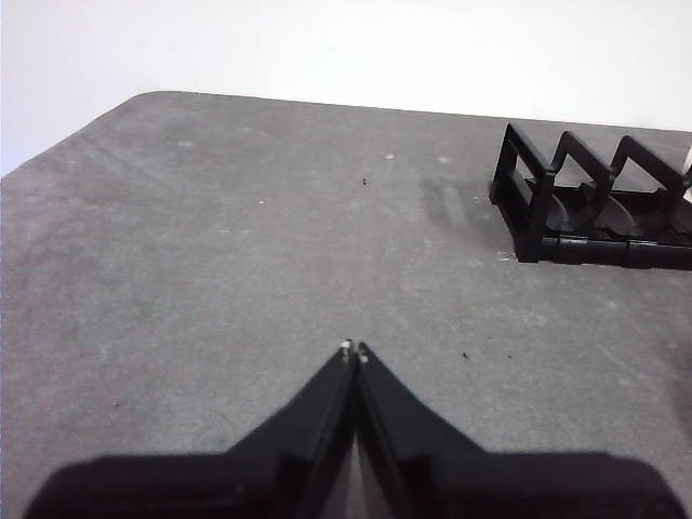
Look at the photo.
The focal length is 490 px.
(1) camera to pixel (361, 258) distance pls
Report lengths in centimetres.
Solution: The depth is 38.8 centimetres.
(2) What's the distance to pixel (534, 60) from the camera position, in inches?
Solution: Roughly 28.0 inches.
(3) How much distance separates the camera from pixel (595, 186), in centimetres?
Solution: The depth is 44.5 centimetres.
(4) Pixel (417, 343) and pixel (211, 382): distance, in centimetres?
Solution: ~12.6 centimetres
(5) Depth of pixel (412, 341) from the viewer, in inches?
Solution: About 12.3 inches.
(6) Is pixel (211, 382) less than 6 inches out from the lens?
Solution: No
